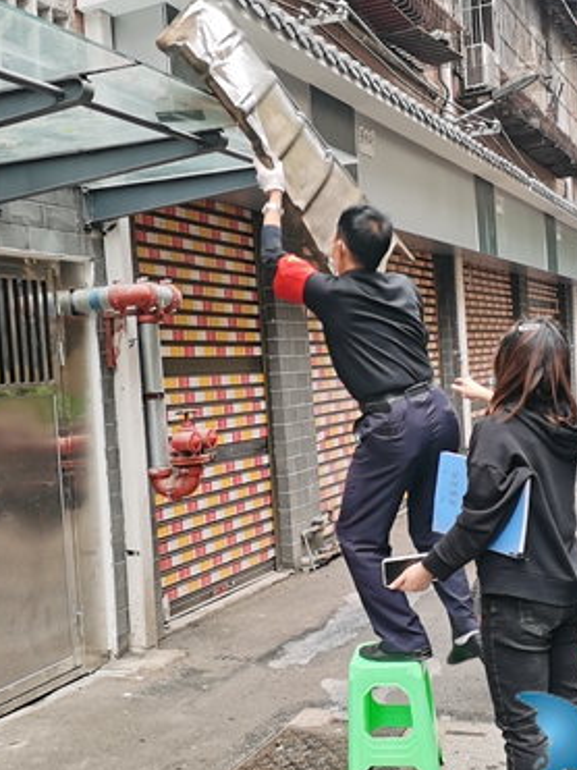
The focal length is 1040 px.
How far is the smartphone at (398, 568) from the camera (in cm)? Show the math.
Edge pixels: (385, 585), (424, 554)
True size parallel to the image plane ≈ 14.2 cm
Size in pixels = √((424 - 385)² + (585 - 554)²) = 50 px
Distance from the camera = focal length · true size / size in pixels = 1040 · 14.2 / 50 = 295.4 cm
